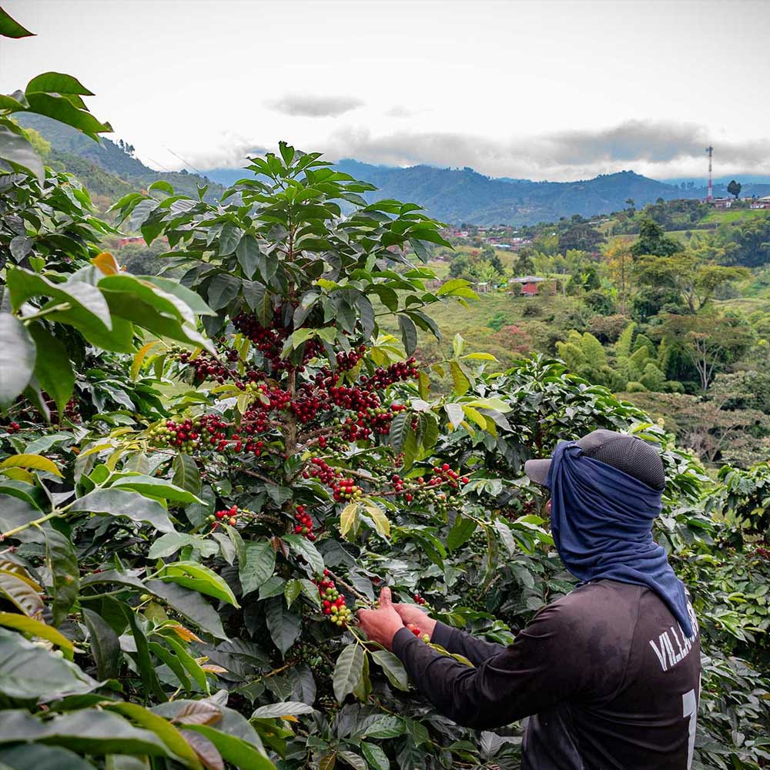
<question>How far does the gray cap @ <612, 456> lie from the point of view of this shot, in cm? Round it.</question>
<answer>173 centimeters</answer>
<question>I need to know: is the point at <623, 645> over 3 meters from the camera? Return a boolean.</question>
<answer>False</answer>
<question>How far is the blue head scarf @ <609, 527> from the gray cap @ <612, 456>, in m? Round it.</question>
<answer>0.13 meters</answer>
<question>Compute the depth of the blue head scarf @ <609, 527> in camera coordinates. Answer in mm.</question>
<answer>1725 millimeters</answer>
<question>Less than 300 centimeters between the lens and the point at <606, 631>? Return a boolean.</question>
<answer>True</answer>
